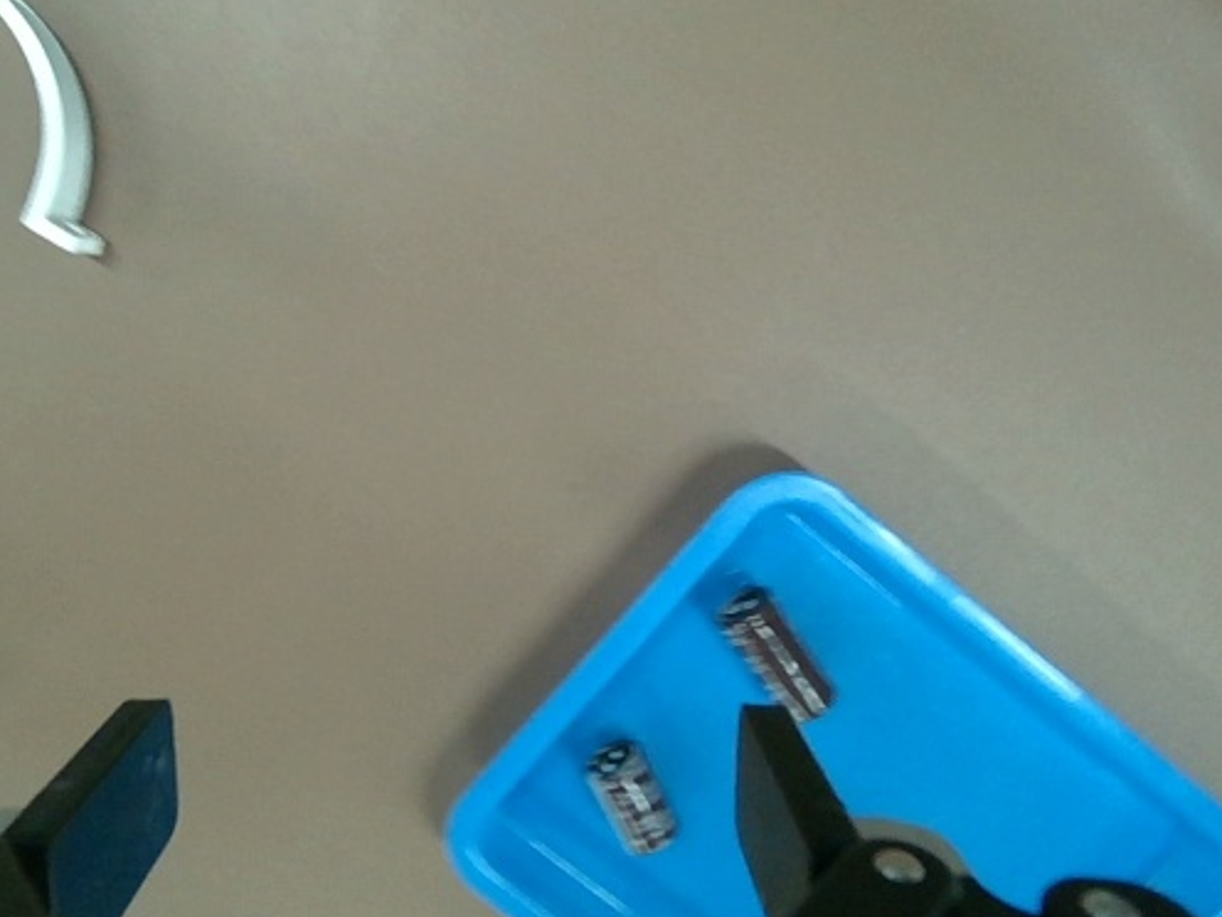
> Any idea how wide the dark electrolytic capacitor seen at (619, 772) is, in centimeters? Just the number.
2.8
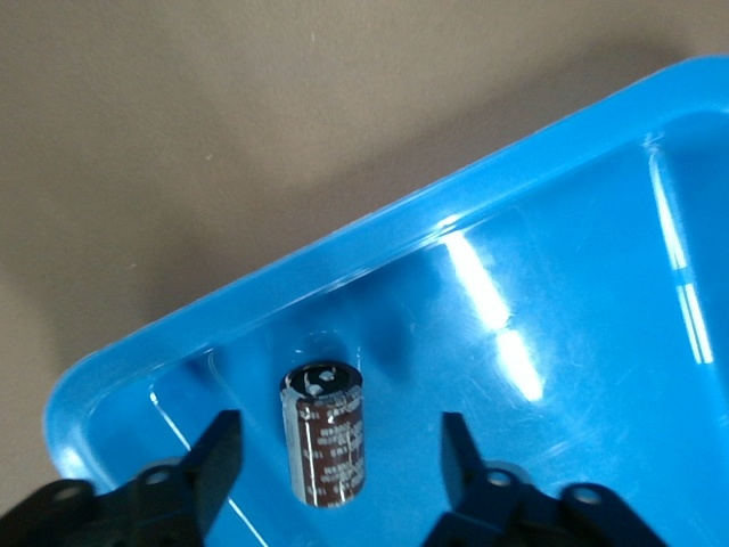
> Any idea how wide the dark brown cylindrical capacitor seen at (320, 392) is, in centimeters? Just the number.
2.7
